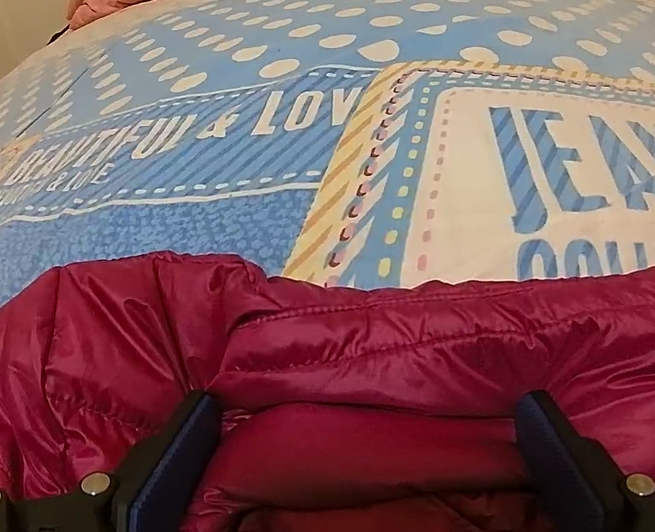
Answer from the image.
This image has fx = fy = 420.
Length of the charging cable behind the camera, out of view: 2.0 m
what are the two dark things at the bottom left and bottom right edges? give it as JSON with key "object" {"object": "gripper fingers"}
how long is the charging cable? The charging cable is 2.0 m long.
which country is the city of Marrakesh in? Marrakesh is in Morocco.
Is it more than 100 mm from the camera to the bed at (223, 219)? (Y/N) Y
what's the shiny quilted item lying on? It's lying on a blue and white printed bed sheet.
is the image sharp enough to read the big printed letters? Yes, the large printed letters that are in view are readable, though the image is a bit soft.
